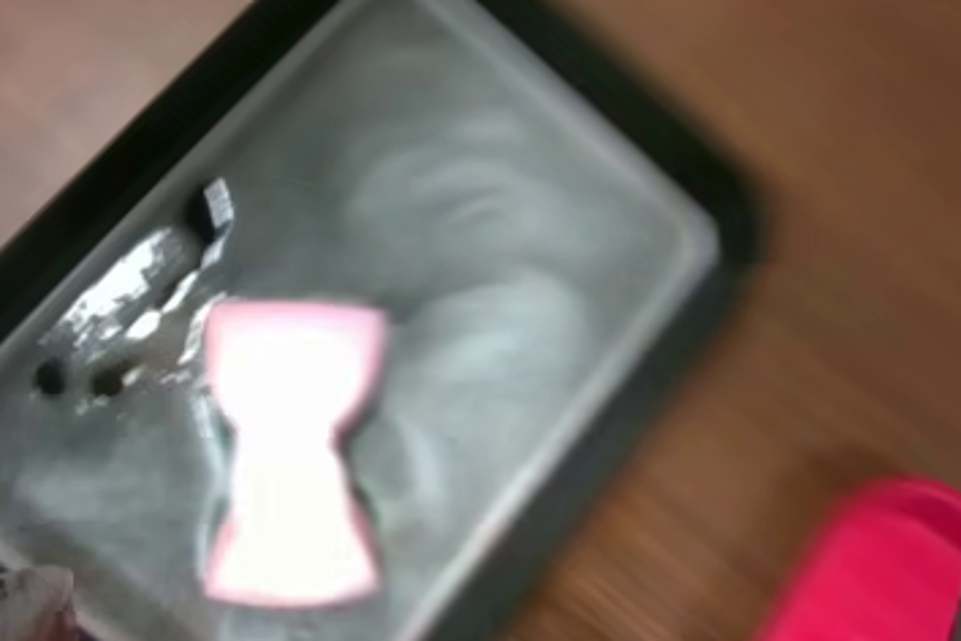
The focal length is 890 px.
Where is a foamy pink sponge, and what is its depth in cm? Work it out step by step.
Pixel: (294, 349)
Endpoints: (295, 302), (295, 607)
Size in pixels = 607 − 302 = 305 px
Real size ≈ 9.4 cm
Depth = focal length × real size / size in pixels = 890 × 9.4 / 305 = 27.4 cm
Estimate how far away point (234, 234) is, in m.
0.31
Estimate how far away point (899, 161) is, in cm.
37.7
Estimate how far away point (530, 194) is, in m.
0.33
